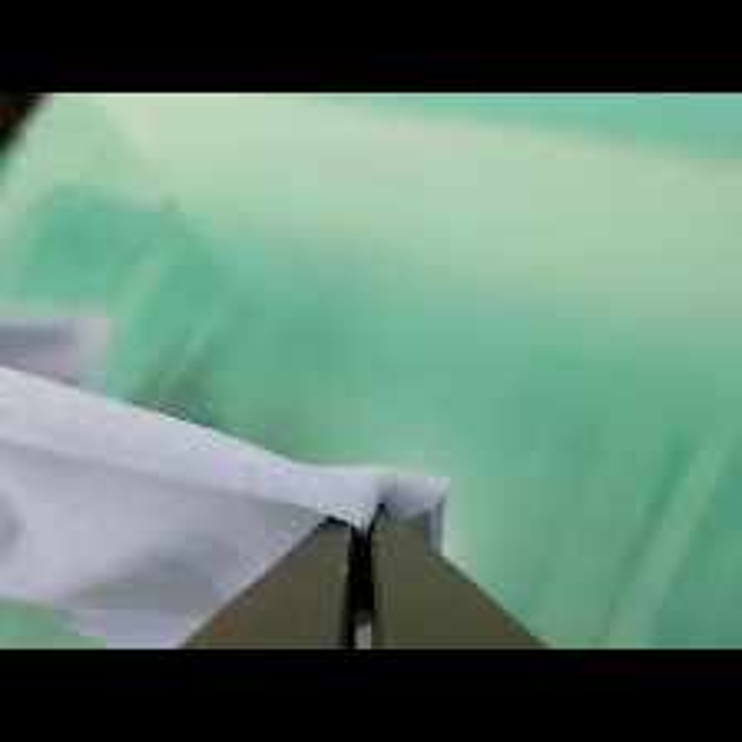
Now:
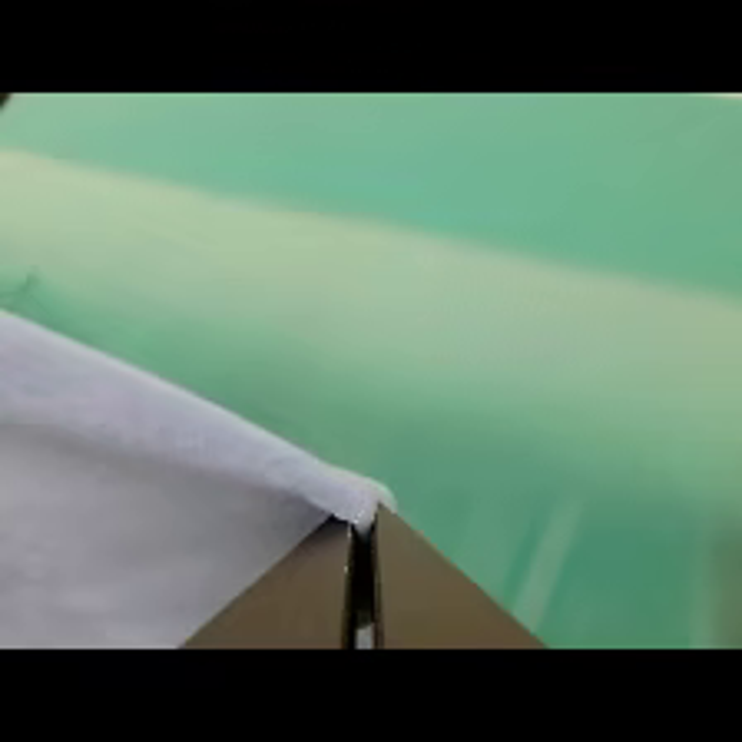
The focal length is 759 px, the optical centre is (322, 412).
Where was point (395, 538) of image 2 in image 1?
on the gripper
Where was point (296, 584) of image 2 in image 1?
on the gripper
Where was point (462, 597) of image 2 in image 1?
on the gripper
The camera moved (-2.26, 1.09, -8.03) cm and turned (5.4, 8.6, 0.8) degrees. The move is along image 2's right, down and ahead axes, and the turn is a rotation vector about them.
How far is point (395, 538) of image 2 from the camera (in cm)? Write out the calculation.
Same point in image 1: it moves with the camera, so can't triangulate
Depth by eye ≈ 15.1 cm
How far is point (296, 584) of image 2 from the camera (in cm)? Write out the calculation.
Same point in image 1: it moves with the camera, so can't triangulate
Depth by eye ≈ 12.5 cm
